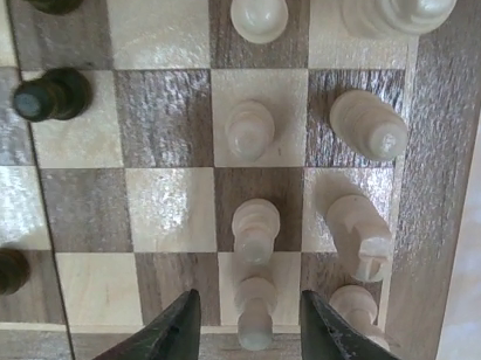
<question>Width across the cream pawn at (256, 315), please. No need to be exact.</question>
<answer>1 cm.</answer>
